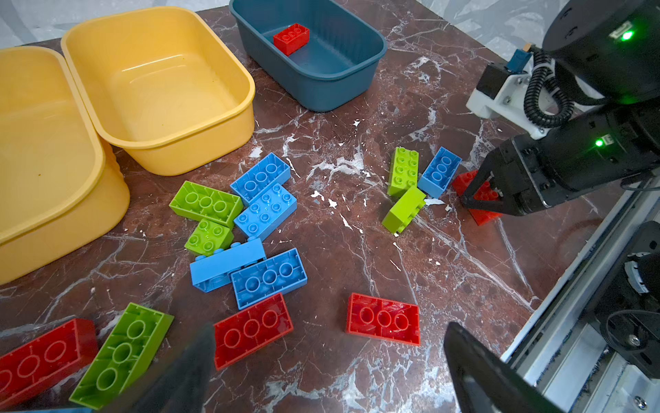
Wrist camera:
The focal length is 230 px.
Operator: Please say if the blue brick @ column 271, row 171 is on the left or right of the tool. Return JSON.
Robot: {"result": "left"}
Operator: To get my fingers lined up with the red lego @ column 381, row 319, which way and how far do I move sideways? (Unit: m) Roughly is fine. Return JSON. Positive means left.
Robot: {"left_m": -0.05}
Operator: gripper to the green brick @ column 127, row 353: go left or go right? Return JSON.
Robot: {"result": "left"}
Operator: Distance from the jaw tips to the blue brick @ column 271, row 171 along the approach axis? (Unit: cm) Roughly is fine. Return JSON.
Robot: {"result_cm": 21}
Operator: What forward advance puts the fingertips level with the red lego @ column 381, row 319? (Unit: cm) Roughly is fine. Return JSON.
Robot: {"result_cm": 9}
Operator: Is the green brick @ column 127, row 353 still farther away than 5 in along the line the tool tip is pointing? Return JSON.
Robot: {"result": false}
